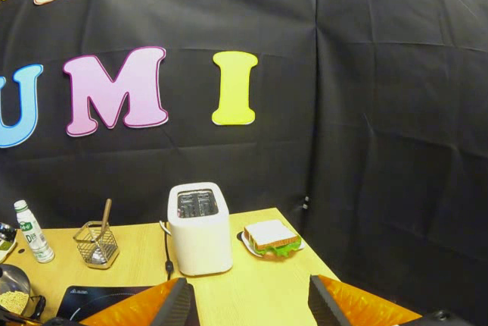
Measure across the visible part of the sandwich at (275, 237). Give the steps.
True size ≈ 12.9 cm
Opposite edges: (248, 239), (300, 237)
Size in the image = sqrt((300 - 248)^2 + (239 - 237)^2) = 52 px
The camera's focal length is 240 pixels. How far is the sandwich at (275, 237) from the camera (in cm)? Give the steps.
Depth = focal length * true size / size in the image = 240 * 12.9 / 52 = 59.5 cm
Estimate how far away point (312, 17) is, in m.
0.94
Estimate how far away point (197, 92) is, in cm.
84.6
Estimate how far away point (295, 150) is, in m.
1.07
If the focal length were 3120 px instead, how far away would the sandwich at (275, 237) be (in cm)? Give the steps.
Depth = focal length * true size / size in the image = 3120 * 12.9 / 52 = 774.0 cm
